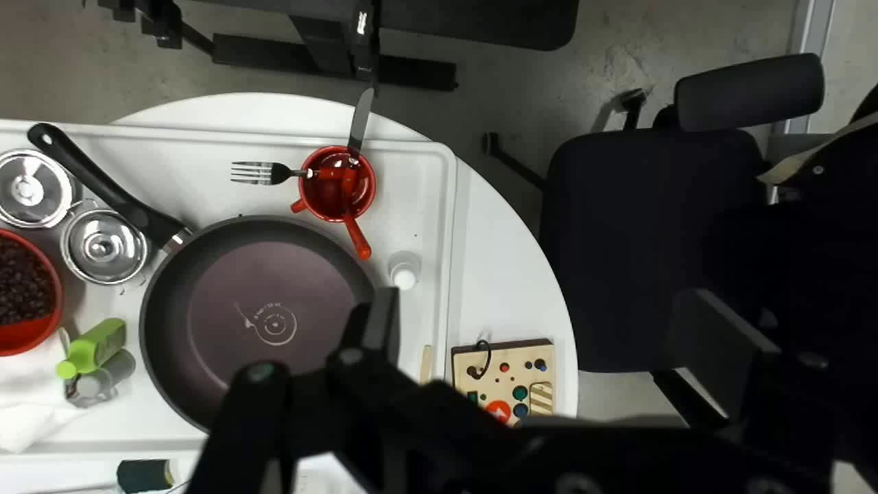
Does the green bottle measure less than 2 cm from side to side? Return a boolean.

False

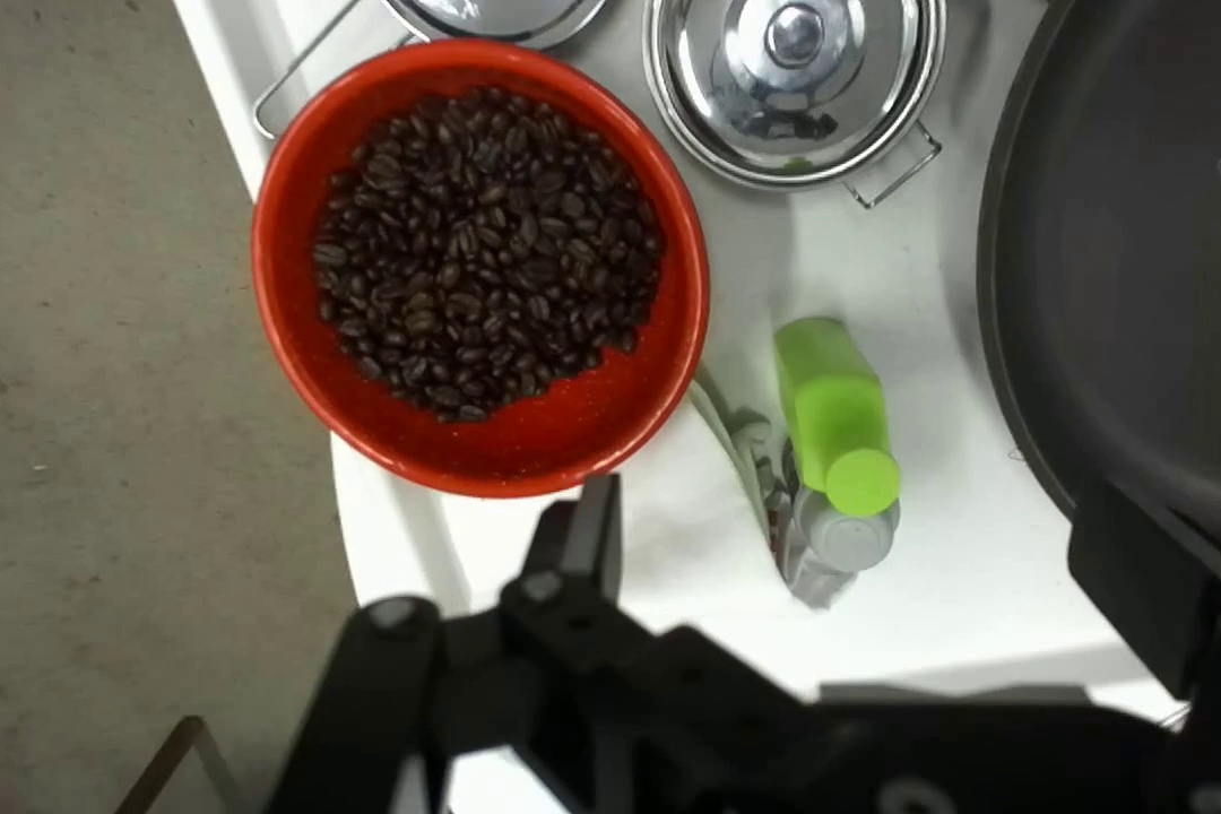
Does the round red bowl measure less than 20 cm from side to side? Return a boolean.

True

